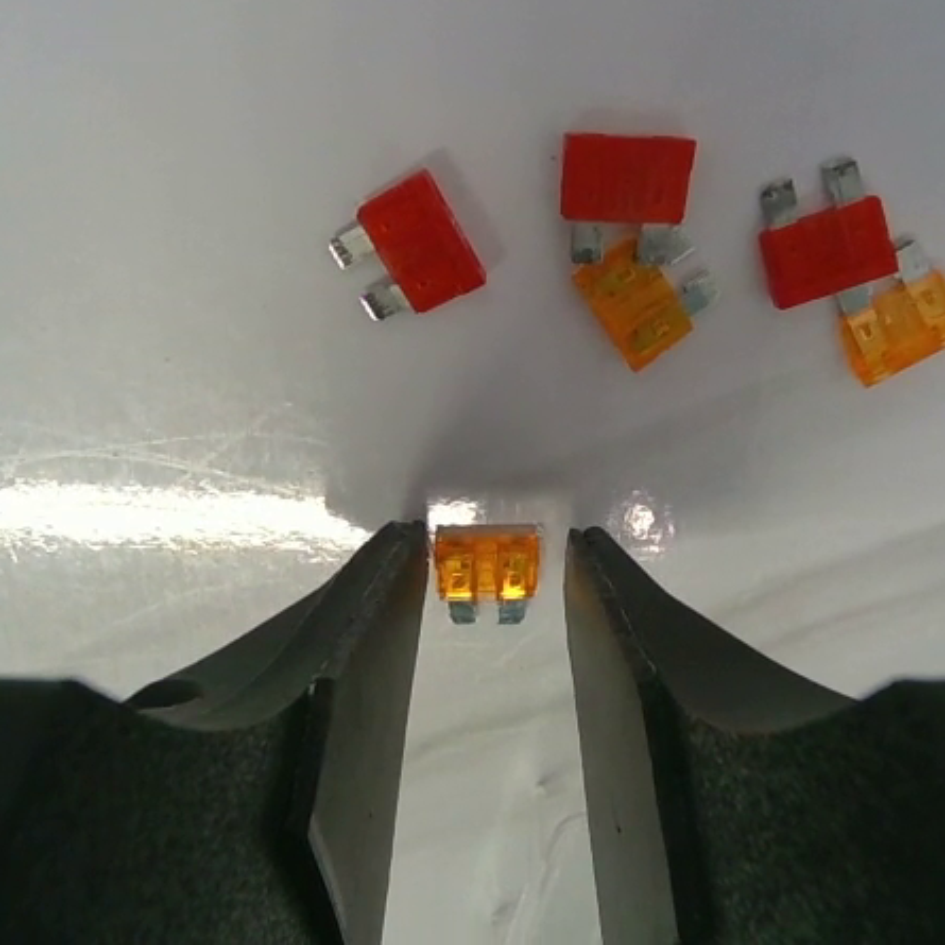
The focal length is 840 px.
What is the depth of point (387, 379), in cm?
13.7
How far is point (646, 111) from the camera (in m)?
0.119
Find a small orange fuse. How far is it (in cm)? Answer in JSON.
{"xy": [487, 561], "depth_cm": 14.7}
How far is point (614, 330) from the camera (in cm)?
13.2
